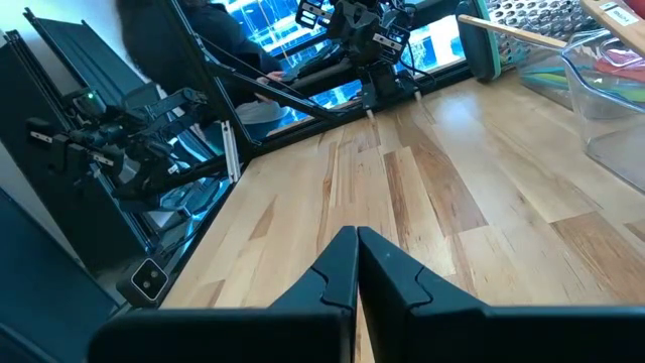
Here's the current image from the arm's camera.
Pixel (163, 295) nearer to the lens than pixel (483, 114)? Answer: yes
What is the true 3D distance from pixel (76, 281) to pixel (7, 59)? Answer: My estimate is 163.3 cm.
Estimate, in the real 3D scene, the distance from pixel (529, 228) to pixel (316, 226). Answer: 24.3 cm
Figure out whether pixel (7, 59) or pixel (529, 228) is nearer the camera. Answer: Pixel (529, 228) is closest.
